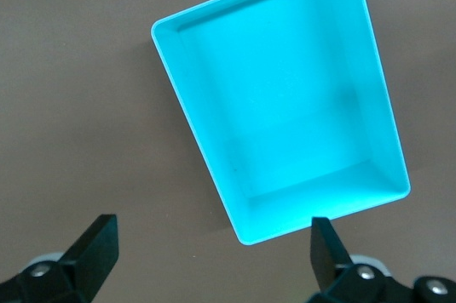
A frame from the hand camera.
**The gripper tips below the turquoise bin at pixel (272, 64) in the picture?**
Yes.

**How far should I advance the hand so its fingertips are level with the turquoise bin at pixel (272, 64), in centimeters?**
About 33.4 cm.

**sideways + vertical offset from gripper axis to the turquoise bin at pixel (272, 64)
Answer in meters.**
Right by 0.063 m; up by 0.081 m.

